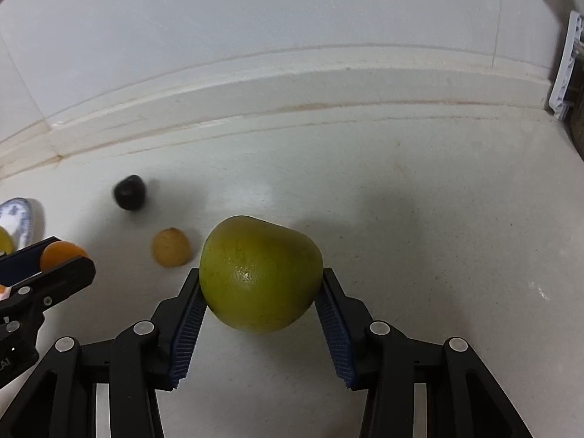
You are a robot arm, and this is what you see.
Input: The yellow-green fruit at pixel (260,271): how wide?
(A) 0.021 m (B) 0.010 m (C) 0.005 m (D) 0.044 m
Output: (D) 0.044 m
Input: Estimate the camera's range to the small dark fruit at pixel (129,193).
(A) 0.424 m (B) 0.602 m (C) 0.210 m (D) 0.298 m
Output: (C) 0.210 m
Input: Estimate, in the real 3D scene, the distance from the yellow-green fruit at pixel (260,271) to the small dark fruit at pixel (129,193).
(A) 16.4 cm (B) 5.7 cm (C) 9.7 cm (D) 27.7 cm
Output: (A) 16.4 cm
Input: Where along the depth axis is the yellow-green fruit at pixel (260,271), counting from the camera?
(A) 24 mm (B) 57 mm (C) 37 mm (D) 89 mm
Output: (D) 89 mm
